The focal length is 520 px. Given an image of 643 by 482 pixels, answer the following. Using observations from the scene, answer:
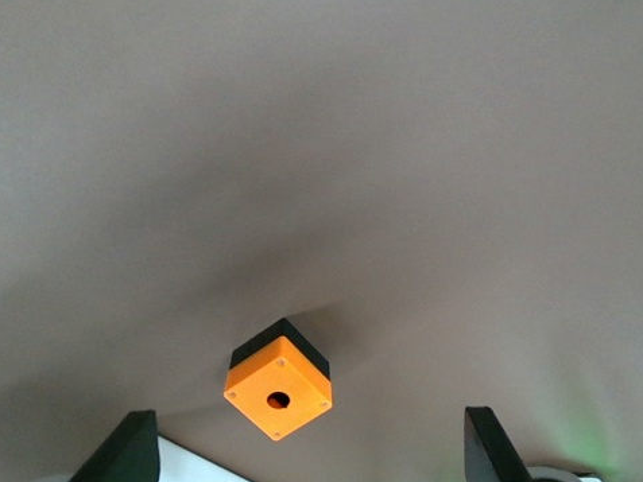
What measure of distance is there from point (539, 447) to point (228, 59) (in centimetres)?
55.3

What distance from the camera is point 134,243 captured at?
48.7 centimetres

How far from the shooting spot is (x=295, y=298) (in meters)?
0.516

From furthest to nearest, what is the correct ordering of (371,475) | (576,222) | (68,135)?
1. (371,475)
2. (576,222)
3. (68,135)

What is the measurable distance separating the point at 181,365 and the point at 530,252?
0.370 metres

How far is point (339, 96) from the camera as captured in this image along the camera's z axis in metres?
0.432

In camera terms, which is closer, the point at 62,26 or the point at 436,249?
the point at 62,26

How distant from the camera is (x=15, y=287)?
50.5 centimetres

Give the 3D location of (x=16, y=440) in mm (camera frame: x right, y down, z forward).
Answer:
(-332, 218, 586)

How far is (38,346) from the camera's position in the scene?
0.534 meters

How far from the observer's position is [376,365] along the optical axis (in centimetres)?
55.4

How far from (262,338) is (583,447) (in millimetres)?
414

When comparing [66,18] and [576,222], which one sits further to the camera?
[576,222]

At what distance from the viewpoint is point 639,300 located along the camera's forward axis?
1.727ft

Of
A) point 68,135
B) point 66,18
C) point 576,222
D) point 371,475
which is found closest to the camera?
point 66,18

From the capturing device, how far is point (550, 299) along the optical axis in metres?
0.523

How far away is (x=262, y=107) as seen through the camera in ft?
1.427

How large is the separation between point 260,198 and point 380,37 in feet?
0.563

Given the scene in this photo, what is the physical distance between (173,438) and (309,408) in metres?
0.189

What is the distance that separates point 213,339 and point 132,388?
0.351ft

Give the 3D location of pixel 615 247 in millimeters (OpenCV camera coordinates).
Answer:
(289, 6, 498)

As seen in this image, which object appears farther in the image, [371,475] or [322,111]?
[371,475]

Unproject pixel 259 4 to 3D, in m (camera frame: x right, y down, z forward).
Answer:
(-0.048, -0.184, 0.401)
